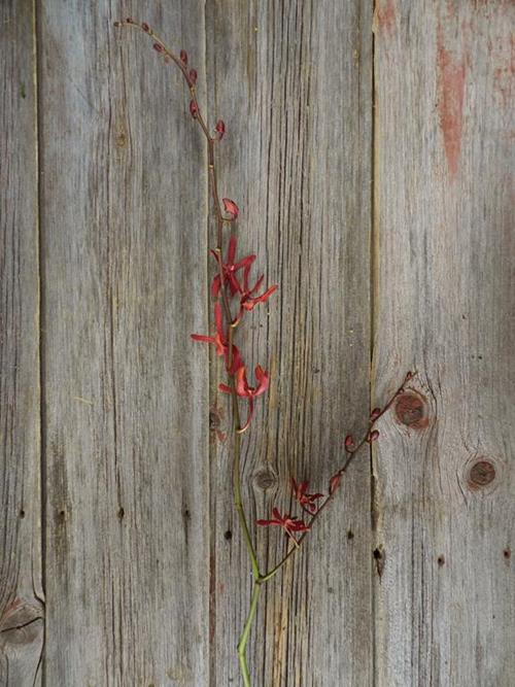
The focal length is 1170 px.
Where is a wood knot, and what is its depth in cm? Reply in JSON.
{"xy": [482, 474], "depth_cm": 109.1}
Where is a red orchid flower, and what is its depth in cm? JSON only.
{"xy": [220, 341], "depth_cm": 104.6}
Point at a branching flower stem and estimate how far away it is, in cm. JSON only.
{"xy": [224, 287], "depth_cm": 106.2}
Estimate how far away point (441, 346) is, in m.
1.09
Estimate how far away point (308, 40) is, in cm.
108.0
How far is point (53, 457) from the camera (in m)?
1.09
